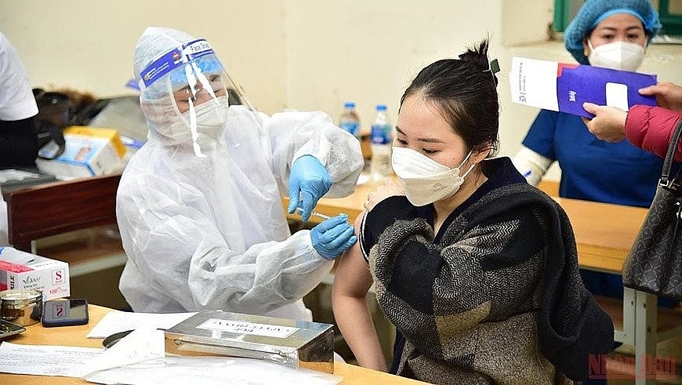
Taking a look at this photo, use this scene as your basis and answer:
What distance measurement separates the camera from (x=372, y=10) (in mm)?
4012

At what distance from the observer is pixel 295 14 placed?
4.32 meters

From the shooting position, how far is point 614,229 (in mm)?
2500

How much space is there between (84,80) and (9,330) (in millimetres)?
1908

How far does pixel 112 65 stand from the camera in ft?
11.4

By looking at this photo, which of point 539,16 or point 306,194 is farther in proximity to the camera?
point 539,16

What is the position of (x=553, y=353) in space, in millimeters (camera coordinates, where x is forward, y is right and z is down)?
(1518, 393, 297)

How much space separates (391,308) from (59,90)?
2233 millimetres

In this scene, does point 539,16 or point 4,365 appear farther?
point 539,16

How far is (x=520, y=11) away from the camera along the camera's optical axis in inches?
142

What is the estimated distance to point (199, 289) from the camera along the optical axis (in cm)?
188

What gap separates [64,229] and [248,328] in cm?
148

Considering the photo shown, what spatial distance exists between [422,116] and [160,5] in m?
2.38

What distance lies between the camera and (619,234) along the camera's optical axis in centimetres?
246

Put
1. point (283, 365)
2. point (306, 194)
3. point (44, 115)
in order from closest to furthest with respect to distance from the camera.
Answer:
point (283, 365) < point (306, 194) < point (44, 115)

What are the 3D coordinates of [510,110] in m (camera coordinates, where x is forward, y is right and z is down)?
(3.56, 0.73, -0.35)

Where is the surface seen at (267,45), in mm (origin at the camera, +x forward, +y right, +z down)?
(4281, -382, -768)

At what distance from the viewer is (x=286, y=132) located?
2215 millimetres

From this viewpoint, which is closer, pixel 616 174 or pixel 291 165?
pixel 291 165

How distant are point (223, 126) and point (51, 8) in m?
1.59

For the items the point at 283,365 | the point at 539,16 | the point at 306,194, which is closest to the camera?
the point at 283,365

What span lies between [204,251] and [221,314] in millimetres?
364

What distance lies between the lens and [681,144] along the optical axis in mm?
1917
